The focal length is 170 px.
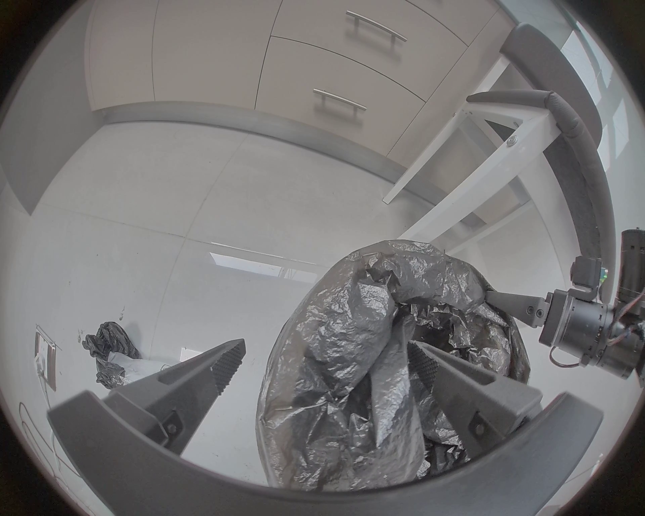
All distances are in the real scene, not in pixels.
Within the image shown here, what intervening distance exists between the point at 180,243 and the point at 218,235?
82 millimetres

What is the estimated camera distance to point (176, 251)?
285mm

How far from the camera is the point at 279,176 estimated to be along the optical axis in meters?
0.468

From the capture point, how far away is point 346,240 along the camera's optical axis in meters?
0.450

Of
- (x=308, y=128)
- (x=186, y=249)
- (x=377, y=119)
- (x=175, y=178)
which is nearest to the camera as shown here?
(x=186, y=249)

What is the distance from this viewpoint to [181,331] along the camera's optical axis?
0.767ft

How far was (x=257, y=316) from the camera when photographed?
0.296m

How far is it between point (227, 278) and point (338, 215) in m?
0.325

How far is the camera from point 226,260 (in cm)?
31.8

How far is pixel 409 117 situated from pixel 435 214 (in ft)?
1.458

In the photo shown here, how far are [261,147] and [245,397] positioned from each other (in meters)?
0.659

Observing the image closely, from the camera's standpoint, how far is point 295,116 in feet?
1.421

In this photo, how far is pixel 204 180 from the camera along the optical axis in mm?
374

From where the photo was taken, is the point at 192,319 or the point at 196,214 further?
the point at 196,214

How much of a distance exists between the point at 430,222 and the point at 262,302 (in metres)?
0.303

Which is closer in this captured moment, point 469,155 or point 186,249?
point 186,249

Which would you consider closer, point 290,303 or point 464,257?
point 290,303

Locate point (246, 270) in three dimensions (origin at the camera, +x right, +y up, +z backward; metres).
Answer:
(-0.149, -0.025, -0.325)

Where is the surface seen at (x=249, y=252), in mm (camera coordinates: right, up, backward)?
(-150, 12, -343)

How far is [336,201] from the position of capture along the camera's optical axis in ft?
1.642

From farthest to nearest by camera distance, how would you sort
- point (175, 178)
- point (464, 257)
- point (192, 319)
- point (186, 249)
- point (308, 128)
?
point (464, 257) → point (308, 128) → point (175, 178) → point (186, 249) → point (192, 319)

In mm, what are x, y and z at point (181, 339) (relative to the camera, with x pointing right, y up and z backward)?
(-240, -139, -228)
